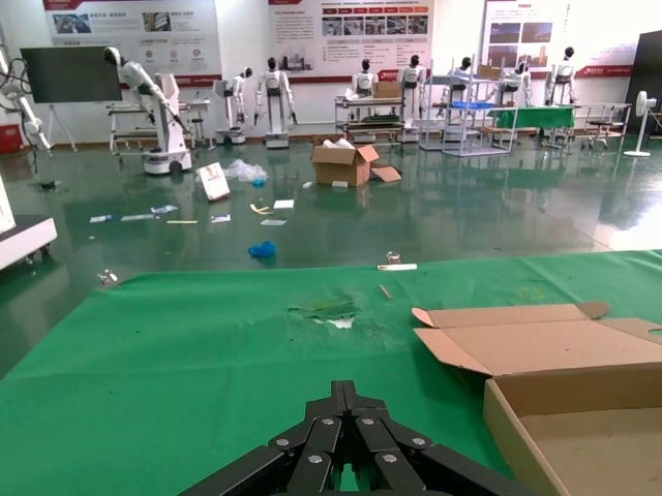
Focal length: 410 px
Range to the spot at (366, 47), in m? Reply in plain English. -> The spot at (366, 47) appears at a camera distance of 5.403 m.
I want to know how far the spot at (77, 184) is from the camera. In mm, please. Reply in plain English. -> From the lens, the spot at (77, 184) is about 4292 mm away.
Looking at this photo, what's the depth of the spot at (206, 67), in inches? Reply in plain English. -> The camera is separated from the spot at (206, 67) by 209.9 in.
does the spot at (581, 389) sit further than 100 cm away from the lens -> no
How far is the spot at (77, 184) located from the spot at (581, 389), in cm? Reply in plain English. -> The 3D distance between the spot at (77, 184) and the spot at (581, 389) comes to 492.8 cm.
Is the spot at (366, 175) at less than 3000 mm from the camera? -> no
